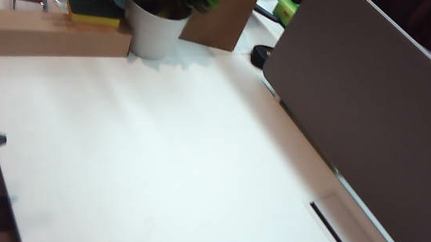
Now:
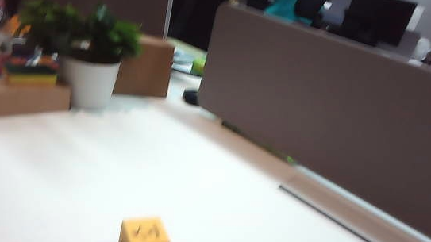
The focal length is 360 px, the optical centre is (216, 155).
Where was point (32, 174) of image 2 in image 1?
[73, 141]
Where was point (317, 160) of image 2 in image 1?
[363, 185]
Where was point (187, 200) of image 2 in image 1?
[212, 204]
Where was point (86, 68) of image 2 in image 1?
[151, 18]
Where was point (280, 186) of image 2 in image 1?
[312, 203]
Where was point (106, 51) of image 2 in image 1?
[178, 0]
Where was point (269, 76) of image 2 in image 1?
[346, 78]
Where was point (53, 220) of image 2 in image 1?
[79, 205]
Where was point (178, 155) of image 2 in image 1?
[221, 140]
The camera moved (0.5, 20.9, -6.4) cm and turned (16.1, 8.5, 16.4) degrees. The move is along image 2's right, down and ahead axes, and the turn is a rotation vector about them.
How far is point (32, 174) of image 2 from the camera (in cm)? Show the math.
In image 1: (73, 141)
Lens distortion: small
Without the rotation = (73, 141) rotated by (-16.1, -8.5, -16.4) degrees = (16, 301)
Parallax in y = 301 - 174 = 127 px
Pixels from centre = 301 - 155 = 146 px
Depth = (focal length · move down - pixels from centre · move ahead) / parallax = (360 · 20.9 - 146 · (-6.4)) / 127 = (7524 - (-934.4)) / 127 = 8458.4 / 127 = 66.6 cm
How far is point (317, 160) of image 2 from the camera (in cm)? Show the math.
In image 1: (363, 185)
Lens distortion: small
Without the rotation = (363, 185) rotated by (-16.1, -8.5, -16.4) degrees = (326, 250)
Parallax in y = 250 - 160 = 90 px
Pixels from centre = 250 - 155 = 95 px
Depth = (focal length · move down - pixels from centre · move ahead) / parallax = (360 · 20.9 - 95 · (-6.4)) / 90 = (7524 - (-608)) / 90 = 8132 / 90 = 90.4 cm
